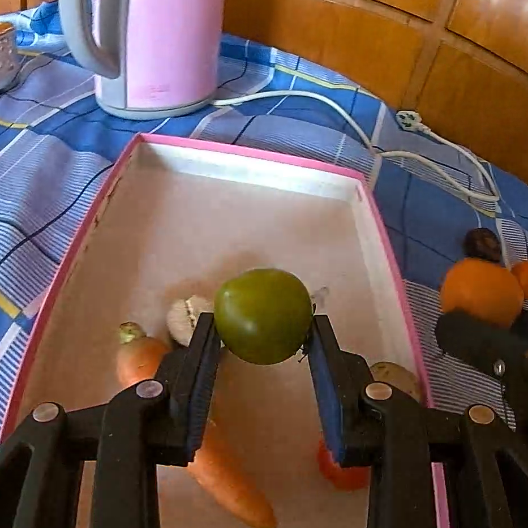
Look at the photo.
Which side is the green fruit near (263, 308) on compared to the red tomato near (354, 477) in the image, right or left? Left
For the tray near (184, 214) to reach the orange carrot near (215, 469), which depth direction relative to the camera is needed: farther or closer? Closer
right or left: to end up in the horizontal centre of the frame, which way does the tray near (184, 214) move? Right
To get to the red tomato near (354, 477) in this view, which way must the orange carrot slide, left or right? Right
Take the green fruit near (263, 308) as the reference point: in the frame, is the red tomato near (354, 477) up or down from it? Down
To get to the red tomato near (354, 477), which way along the depth axis does the tray near (184, 214) move, closer to the camera or farther from it? Closer
Compared with the tray near (184, 214), is the green fruit near (263, 308) farther from the camera or closer to it? Closer
